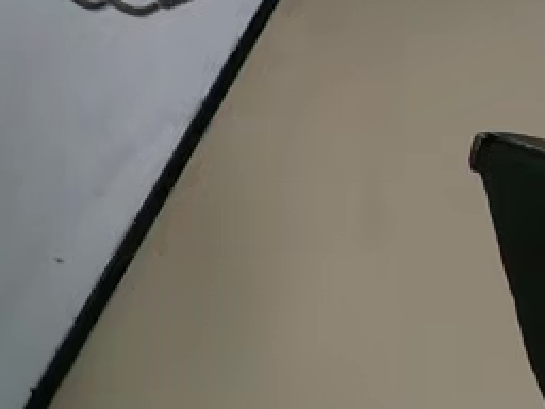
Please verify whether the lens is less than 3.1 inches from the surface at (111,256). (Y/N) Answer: N
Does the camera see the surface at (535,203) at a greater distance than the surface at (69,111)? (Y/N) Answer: N
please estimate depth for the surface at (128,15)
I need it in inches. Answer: 7.0 inches
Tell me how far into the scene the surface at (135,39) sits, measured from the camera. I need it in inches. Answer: 7.1 inches
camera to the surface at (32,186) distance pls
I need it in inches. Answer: 6.3 inches
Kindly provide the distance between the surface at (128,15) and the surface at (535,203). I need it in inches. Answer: 4.3 inches
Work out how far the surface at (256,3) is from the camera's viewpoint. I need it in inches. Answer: 8.0 inches
